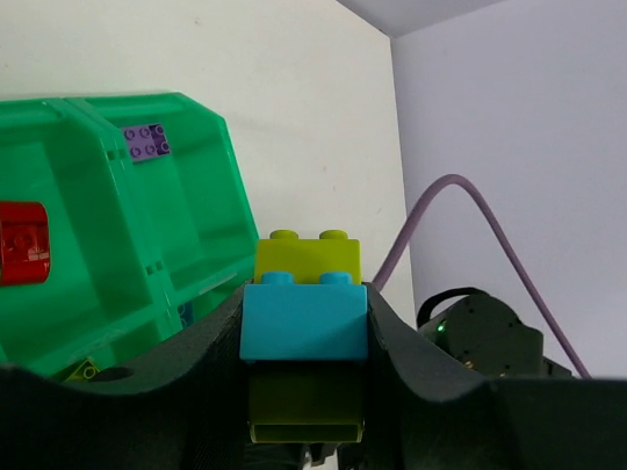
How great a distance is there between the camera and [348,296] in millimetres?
116

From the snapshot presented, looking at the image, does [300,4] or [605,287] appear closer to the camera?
[300,4]

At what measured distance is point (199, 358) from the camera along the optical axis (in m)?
0.08

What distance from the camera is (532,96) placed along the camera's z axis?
0.82m

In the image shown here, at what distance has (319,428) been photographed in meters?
0.12

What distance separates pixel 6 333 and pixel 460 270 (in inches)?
30.75

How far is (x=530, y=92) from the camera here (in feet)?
2.69

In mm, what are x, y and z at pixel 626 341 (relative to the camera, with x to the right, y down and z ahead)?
(545, 186, 767)

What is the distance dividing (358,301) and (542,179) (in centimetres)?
82.2

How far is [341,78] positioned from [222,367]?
28.88 inches

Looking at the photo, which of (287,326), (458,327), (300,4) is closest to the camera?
(287,326)

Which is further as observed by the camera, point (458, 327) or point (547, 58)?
point (547, 58)

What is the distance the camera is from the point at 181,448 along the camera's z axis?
0.228ft

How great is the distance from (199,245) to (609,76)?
2.406 feet

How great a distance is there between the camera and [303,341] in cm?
11.2

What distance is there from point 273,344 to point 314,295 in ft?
0.05

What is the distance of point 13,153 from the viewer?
350 mm

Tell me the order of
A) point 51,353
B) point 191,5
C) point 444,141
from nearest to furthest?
point 51,353 < point 191,5 < point 444,141

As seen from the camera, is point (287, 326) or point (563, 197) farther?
point (563, 197)

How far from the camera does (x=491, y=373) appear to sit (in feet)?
0.85

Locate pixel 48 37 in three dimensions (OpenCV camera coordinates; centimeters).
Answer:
(-22.1, -16.4, 38.0)

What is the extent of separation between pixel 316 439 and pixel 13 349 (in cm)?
30.2

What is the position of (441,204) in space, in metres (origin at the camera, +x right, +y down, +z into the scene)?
(0.260, -0.061, 0.912)
